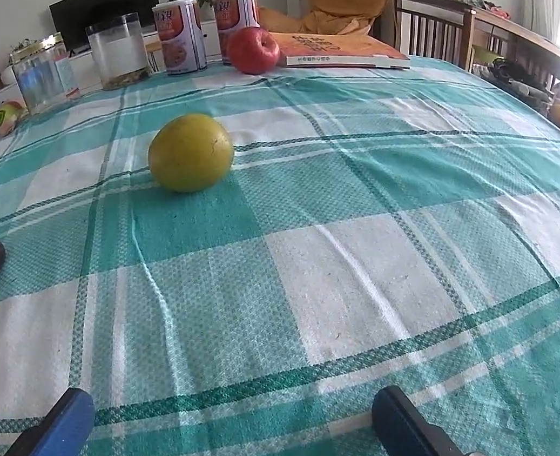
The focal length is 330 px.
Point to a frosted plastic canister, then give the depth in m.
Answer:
[118, 58], 0.416 m

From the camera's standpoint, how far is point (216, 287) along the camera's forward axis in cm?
14.6

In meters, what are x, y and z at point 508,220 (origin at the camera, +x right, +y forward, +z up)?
(0.157, 0.189, 0.014)

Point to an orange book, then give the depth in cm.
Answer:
(339, 53), 43.4 cm

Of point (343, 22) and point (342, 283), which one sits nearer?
point (342, 283)

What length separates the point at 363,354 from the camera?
12.1 centimetres

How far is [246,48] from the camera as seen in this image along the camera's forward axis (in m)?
0.381

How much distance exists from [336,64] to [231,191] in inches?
13.29

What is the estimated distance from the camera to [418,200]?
198 mm

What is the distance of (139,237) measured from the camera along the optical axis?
0.574 ft

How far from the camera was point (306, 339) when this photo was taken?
0.412 ft

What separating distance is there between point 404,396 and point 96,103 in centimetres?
47.6

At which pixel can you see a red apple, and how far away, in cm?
[253,50], 38.1 cm

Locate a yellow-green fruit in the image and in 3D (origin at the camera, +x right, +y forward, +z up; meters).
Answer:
[191,151], at (-0.048, 0.180, 0.044)

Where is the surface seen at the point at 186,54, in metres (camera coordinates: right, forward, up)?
(-0.124, 0.430, 0.262)

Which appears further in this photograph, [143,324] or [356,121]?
[356,121]

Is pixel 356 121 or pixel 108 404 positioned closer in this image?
pixel 108 404

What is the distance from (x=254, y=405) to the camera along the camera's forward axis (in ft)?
0.341

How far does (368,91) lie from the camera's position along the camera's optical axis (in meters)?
0.356

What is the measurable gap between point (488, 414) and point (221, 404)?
0.107 meters

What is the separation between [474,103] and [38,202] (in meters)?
0.502
